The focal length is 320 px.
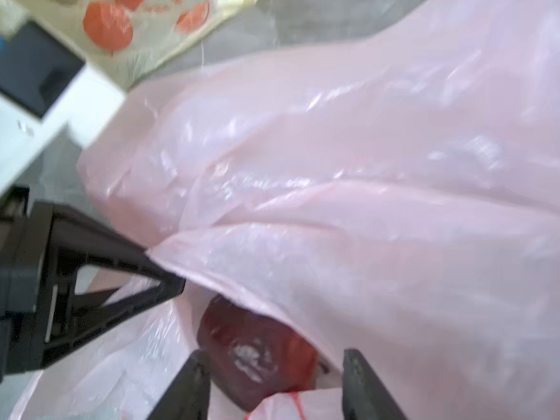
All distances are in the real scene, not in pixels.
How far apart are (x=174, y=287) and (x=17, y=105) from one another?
4.73 inches

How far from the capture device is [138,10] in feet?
1.328

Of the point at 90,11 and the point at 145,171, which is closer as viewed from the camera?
the point at 145,171

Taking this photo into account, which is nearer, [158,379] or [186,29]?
[158,379]

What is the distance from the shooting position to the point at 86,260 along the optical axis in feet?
0.517

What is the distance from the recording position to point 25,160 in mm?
130

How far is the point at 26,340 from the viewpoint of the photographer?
0.147 metres

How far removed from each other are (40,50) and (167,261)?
11.0 centimetres

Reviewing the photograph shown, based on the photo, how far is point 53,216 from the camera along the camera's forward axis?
0.537ft

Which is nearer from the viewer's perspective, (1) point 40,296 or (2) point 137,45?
(1) point 40,296

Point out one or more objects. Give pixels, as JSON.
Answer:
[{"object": "dark apple", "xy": [251, 352]}]

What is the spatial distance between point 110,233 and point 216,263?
0.202 feet

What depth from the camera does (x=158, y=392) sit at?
21.8 cm

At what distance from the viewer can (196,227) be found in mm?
187

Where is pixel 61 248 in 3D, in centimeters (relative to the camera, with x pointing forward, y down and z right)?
(14.8, 1.6, -10.1)

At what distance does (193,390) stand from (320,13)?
40.6 cm

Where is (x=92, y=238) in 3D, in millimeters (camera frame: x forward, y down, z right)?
(165, 13, -97)

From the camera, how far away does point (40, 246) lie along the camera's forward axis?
0.439 feet
